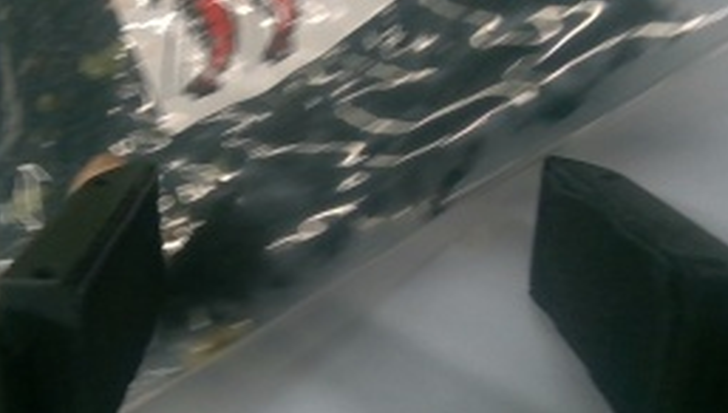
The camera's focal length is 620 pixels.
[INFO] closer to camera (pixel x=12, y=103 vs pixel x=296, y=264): Pixel x=296, y=264
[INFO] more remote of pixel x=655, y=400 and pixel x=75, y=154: Pixel x=75, y=154
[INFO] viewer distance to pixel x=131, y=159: 3.8 in
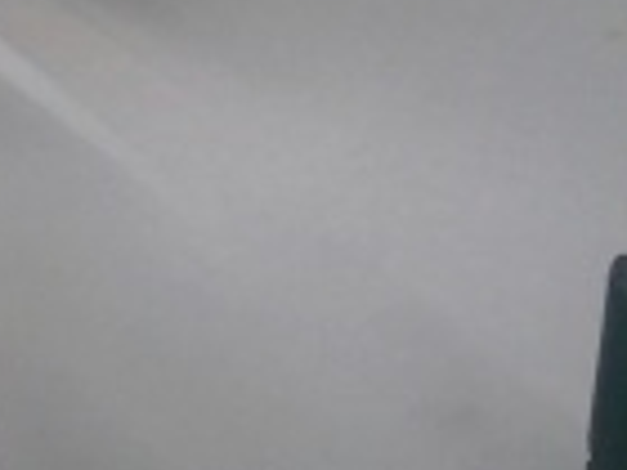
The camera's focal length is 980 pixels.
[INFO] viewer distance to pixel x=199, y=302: 6.7 in
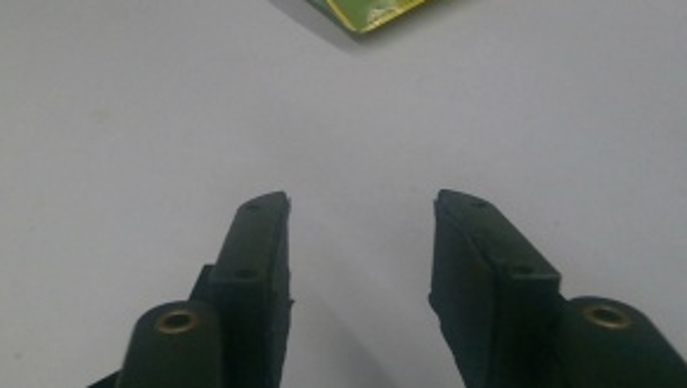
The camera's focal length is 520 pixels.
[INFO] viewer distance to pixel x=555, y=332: 2.7 in
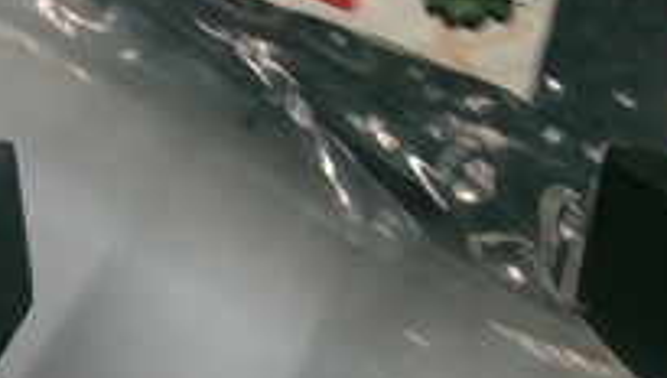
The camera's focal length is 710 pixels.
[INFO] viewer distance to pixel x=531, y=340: 5.7 in
